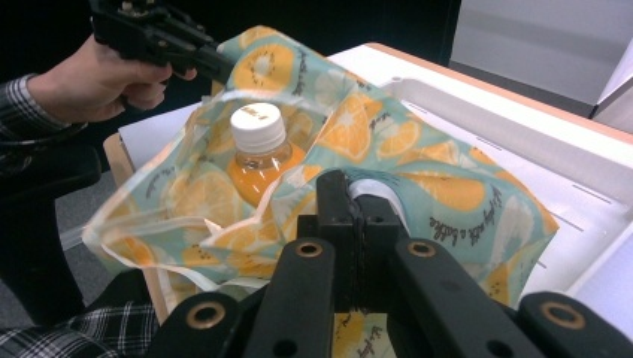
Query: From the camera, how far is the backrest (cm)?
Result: I don't see the backrest anywhere in the frame.
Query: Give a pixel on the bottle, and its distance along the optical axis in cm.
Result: column 257, row 142, 18.3 centimetres
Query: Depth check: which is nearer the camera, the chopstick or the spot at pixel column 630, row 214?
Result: I can't find the chopstick in this picture.
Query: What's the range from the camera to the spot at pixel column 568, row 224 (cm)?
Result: Somewhere near 30.9 centimetres.
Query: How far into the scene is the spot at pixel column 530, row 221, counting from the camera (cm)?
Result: It's about 12.9 centimetres away.
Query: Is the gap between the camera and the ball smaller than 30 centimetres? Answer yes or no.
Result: The camera can't see the ball from here.
